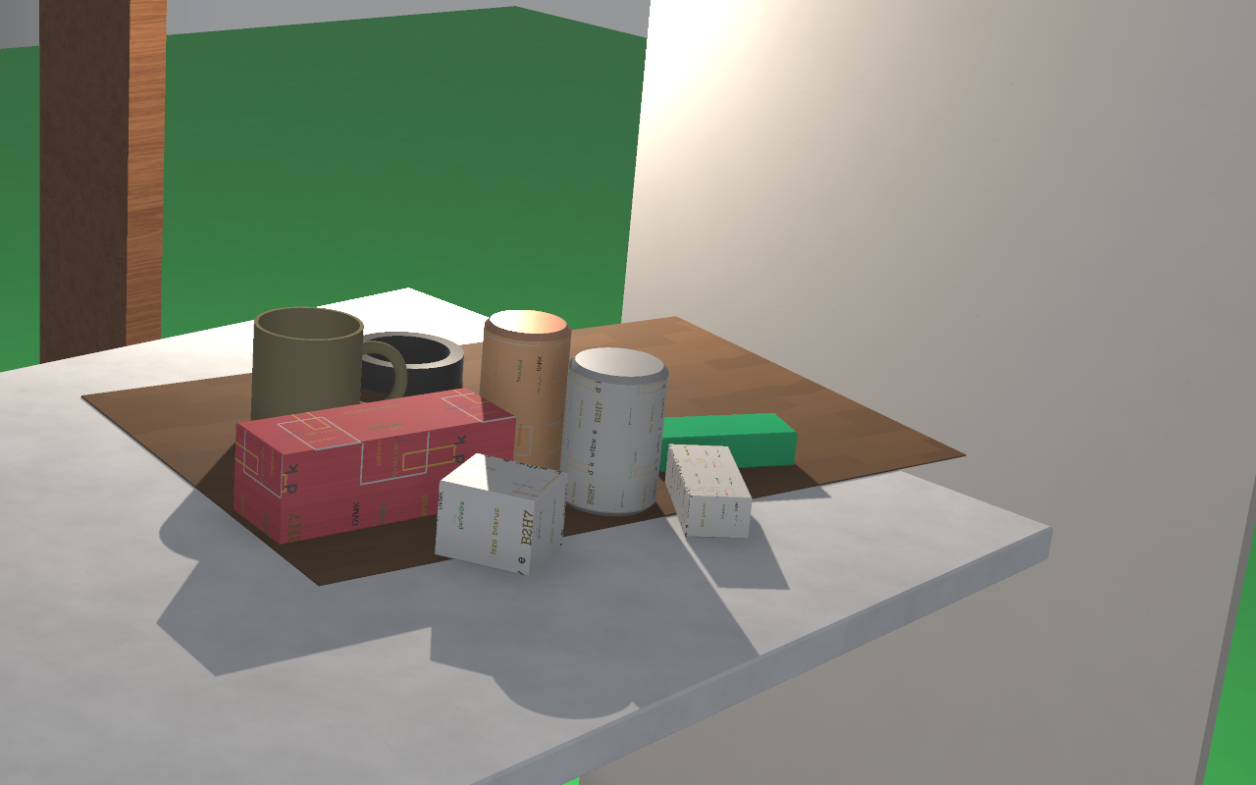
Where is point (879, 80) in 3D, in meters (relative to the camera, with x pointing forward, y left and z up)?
(2.091, -0.245, 0.303)

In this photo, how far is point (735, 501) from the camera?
1564mm

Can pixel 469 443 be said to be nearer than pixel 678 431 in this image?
Yes

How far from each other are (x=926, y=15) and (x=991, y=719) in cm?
69.8

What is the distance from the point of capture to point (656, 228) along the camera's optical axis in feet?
7.615

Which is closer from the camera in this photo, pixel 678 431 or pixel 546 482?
pixel 546 482

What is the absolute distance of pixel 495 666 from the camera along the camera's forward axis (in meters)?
1.348

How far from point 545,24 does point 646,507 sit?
6.191m

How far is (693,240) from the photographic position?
2.290 metres

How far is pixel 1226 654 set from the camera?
6.466 ft

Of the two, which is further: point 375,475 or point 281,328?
point 281,328

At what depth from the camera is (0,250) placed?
443.9cm

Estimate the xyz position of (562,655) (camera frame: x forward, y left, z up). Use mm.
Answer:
(1370, 42, -168)

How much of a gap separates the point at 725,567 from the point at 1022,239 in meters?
0.635

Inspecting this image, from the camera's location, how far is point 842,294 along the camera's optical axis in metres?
2.170

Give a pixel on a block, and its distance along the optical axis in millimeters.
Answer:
[737, 435], 1700 millimeters

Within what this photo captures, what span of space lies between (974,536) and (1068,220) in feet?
1.536

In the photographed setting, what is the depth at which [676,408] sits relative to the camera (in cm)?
183.2
